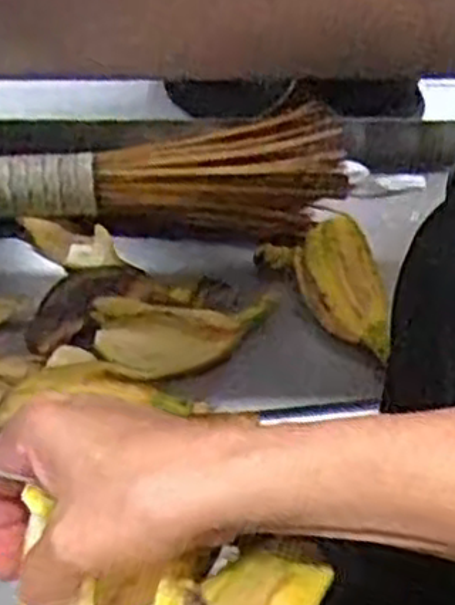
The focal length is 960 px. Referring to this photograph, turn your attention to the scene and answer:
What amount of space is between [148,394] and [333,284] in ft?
0.558

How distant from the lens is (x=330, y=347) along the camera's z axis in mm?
744

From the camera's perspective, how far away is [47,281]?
79.9 centimetres

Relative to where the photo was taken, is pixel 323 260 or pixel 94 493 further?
pixel 323 260

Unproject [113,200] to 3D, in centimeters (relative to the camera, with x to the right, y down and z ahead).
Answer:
(-9.2, -8.1, 79.4)

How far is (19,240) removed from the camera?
80.5 centimetres

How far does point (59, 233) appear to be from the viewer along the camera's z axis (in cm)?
80.4

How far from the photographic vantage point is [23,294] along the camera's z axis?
31.35 inches

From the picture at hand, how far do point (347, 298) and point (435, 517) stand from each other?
39.7 centimetres

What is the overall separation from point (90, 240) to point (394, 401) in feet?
1.273

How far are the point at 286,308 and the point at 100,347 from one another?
149mm

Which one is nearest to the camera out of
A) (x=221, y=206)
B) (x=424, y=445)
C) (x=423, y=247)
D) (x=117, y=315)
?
(x=424, y=445)

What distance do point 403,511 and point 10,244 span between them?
0.530m

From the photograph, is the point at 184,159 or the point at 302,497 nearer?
the point at 302,497

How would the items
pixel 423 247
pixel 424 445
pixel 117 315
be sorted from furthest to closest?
pixel 117 315
pixel 423 247
pixel 424 445

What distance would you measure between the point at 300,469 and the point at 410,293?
0.153 metres

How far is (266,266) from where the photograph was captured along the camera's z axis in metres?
0.779

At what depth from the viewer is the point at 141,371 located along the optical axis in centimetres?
71.8

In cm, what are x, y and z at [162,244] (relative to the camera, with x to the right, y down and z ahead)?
(-5.3, -4.6, 79.8)

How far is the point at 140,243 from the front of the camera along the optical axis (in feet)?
2.633

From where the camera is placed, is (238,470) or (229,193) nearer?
(238,470)

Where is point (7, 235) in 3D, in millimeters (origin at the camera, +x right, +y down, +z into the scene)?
(-179, -54, 805)

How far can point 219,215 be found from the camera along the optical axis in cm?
78.6
